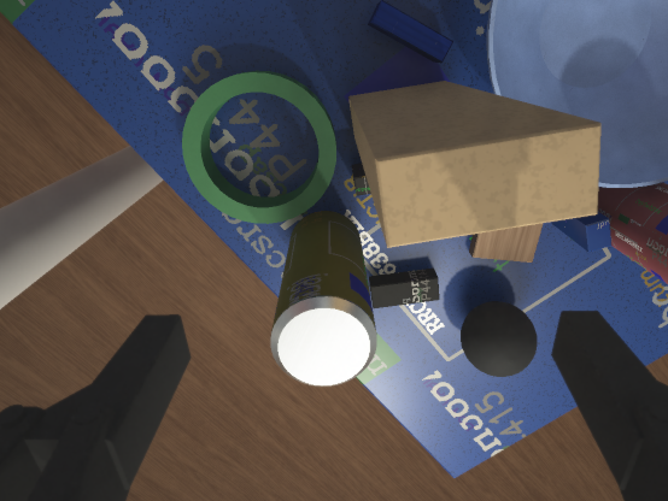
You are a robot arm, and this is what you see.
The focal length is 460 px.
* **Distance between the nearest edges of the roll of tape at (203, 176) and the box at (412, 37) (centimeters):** 5.6
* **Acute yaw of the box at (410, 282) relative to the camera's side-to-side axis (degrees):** 8
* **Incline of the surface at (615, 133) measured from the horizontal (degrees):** 44
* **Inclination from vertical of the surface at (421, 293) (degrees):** 90
